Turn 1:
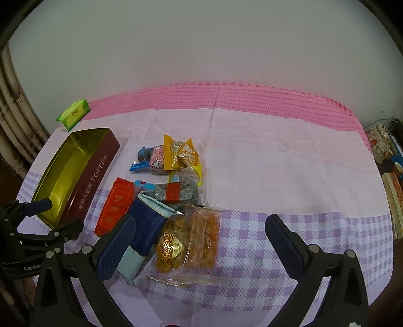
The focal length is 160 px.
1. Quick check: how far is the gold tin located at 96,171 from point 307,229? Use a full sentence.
The 3D distance between the gold tin located at 96,171 and point 307,229 comes to 14.4 in.
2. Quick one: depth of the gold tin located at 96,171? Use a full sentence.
The gold tin located at 96,171 lies at roughly 9.7 in from the camera.
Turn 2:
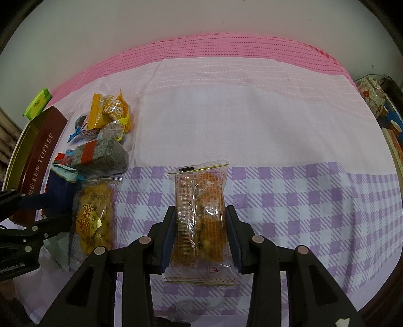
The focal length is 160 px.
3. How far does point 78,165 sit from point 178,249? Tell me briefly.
Going straight from point 178,249 to point 78,165 covers 5.1 in.
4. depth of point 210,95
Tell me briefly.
Looking through the camera, point 210,95 is about 7.3 in away.
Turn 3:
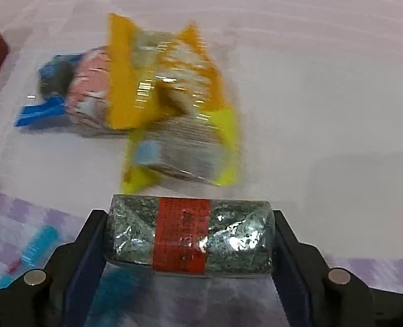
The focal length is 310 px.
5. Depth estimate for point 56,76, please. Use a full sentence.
Seen from the camera, point 56,76 lies at a depth of 6.4 in.
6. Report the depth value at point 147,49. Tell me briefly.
Point 147,49 sits 5.5 in from the camera.
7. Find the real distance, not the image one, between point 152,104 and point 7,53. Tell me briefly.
distance from point 152,104 to point 7,53 is roughly 6.7 in
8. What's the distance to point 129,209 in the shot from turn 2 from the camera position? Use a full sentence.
The photo places point 129,209 in the shot from turn 2 at a depth of 5.3 in.
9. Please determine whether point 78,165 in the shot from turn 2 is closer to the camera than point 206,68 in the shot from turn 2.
Yes.
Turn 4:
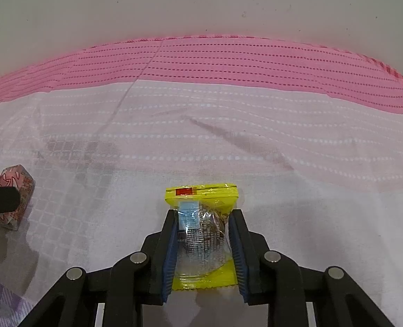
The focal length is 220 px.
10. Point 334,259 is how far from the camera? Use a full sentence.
From where the picture was taken, point 334,259 is about 4.1 in away.
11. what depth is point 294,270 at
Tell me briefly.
Point 294,270 appears at a camera distance of 2.6 in.
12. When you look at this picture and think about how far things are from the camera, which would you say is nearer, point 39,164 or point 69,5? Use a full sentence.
The nearer to the camera, of point 39,164 and point 69,5, is point 39,164.
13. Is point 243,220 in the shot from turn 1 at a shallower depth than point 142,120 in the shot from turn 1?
Yes.
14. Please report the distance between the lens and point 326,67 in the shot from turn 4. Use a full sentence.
Point 326,67 in the shot from turn 4 appears at a camera distance of 9.8 in.
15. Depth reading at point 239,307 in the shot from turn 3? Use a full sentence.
Point 239,307 in the shot from turn 3 lies at roughly 4.9 in from the camera.
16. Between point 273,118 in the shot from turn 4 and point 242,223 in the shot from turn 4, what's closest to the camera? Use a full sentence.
Measured from the camera, the closer of point 273,118 in the shot from turn 4 and point 242,223 in the shot from turn 4 is point 242,223 in the shot from turn 4.
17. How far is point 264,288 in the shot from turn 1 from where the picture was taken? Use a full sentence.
Looking through the camera, point 264,288 in the shot from turn 1 is about 5.5 in away.
